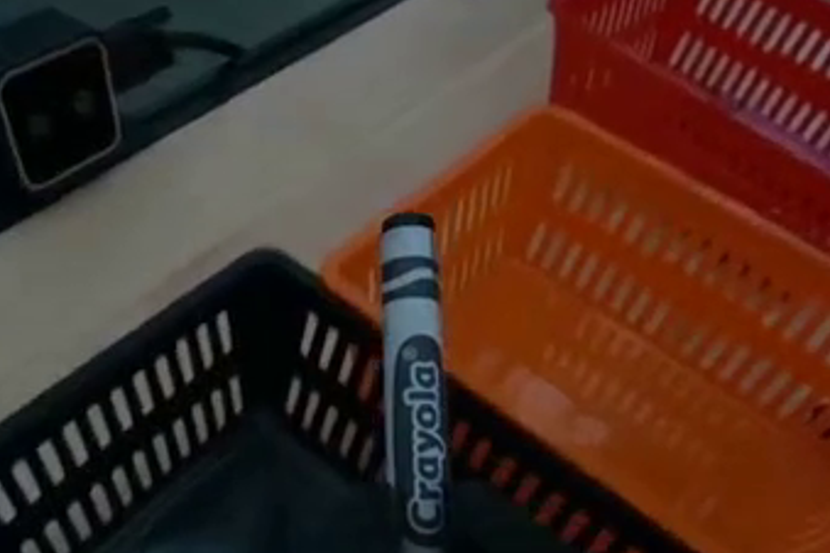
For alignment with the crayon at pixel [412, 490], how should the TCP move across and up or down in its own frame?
left by 0.2 cm, then up by 0.8 cm
